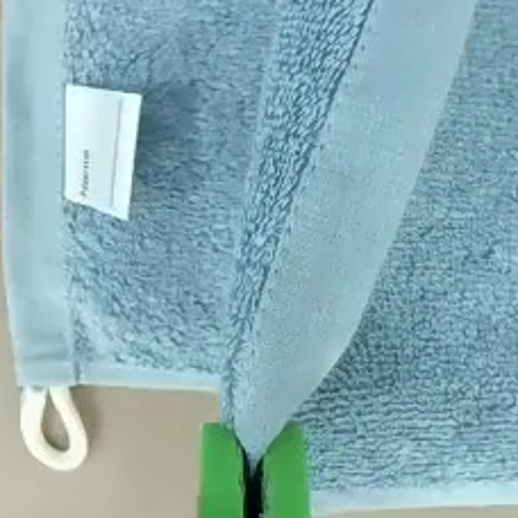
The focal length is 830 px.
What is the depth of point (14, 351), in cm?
24.0
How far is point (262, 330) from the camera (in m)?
0.149
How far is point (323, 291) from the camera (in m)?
0.154
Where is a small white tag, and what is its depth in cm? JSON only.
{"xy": [103, 117], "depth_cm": 21.3}
